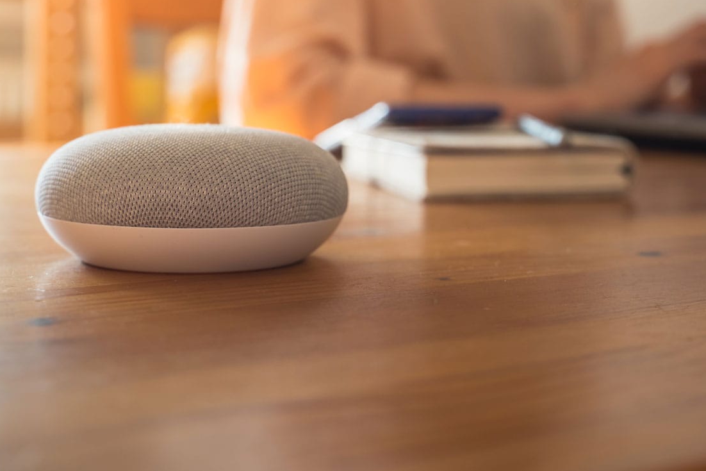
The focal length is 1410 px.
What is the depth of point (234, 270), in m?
0.474
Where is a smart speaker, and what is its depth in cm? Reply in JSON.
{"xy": [189, 198], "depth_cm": 45.7}
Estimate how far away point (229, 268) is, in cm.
47.2
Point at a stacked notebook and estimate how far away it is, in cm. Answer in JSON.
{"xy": [484, 163], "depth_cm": 64.1}
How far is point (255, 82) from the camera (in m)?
1.046
